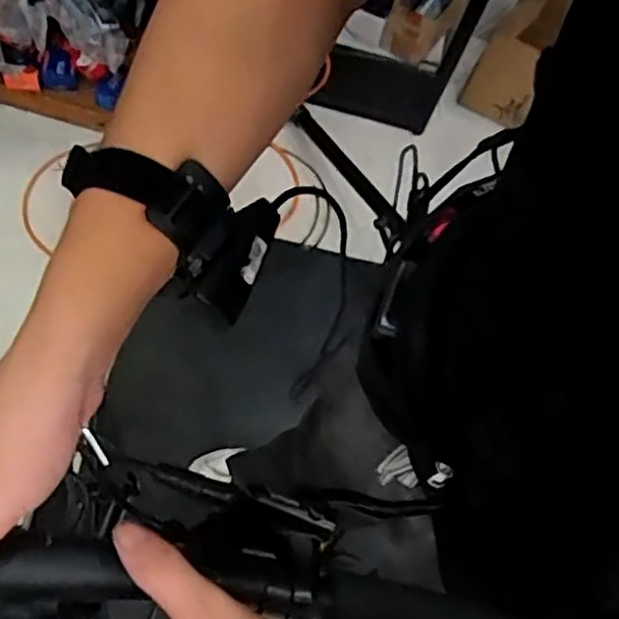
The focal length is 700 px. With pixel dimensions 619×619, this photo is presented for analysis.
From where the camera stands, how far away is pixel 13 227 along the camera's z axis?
1.60m

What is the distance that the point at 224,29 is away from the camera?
0.30m

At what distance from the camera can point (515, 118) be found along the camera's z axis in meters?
1.84

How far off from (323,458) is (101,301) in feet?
2.20

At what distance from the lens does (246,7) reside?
302 millimetres

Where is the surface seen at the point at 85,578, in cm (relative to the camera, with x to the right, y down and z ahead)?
(-11.2, 13.1, 33.7)

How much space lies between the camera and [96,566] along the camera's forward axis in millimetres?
339

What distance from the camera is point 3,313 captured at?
137.3 cm

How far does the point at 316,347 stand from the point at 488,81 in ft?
2.82

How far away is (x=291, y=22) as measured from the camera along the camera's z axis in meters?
0.32

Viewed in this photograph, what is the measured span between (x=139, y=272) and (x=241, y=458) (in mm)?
1023

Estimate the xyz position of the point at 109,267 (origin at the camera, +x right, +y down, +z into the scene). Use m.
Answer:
(-0.091, -0.019, 0.304)

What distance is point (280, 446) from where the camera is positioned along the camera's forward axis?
1.20m

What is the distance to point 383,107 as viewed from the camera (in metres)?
1.68

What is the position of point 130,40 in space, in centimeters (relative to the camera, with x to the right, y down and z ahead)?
(-35.3, -52.1, 132.0)

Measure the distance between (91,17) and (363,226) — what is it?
0.70 meters
